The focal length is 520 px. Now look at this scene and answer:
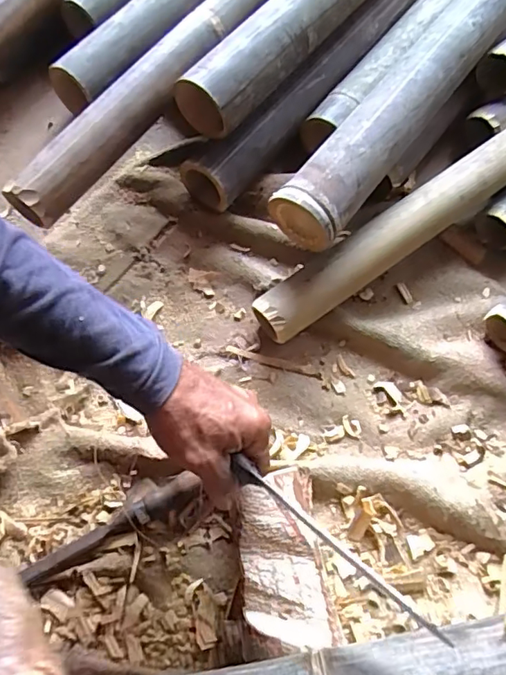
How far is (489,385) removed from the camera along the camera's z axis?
55.7 centimetres

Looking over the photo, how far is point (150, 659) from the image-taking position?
0.48 metres

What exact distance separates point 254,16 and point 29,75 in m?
0.31

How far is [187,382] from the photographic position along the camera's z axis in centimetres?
39.3

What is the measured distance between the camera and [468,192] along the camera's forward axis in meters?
0.56

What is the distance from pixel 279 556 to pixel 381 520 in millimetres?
116

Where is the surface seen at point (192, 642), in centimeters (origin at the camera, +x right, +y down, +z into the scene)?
(-5.3, 26.1, 48.0)

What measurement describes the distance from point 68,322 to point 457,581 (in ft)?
1.37

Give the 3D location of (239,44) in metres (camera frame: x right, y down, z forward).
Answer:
(-0.015, -0.318, 0.538)

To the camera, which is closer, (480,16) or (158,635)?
(158,635)

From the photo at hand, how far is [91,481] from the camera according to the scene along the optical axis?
51.7 cm

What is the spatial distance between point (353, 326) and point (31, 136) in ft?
1.55

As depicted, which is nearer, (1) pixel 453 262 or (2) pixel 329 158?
(2) pixel 329 158

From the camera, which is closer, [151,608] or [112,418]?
[151,608]

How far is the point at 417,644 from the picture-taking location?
39.7 centimetres

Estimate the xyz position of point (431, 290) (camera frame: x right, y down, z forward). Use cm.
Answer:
(20.2, -5.5, 59.8)

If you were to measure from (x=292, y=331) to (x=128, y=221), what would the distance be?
239 millimetres

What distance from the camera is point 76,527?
0.51 metres

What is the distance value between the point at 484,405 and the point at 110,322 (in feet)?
1.30

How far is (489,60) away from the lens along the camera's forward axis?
614 millimetres

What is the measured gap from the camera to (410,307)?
59.4cm

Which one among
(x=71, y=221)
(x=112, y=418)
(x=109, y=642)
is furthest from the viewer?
(x=71, y=221)

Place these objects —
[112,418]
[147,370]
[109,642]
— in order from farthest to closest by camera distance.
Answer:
[112,418] > [109,642] > [147,370]
